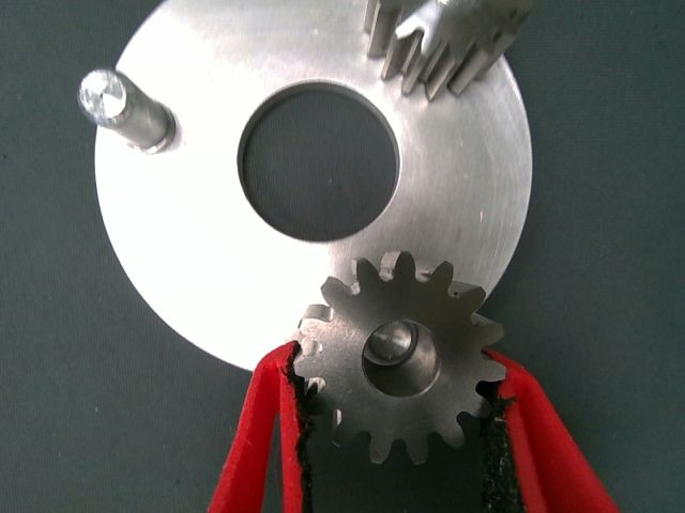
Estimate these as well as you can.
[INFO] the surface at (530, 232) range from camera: 0.14 m
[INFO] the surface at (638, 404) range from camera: 0.14 m
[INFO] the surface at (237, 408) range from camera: 0.13 m
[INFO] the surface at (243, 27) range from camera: 0.12 m
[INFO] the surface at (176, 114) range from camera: 0.12 m
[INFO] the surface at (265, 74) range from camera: 0.12 m
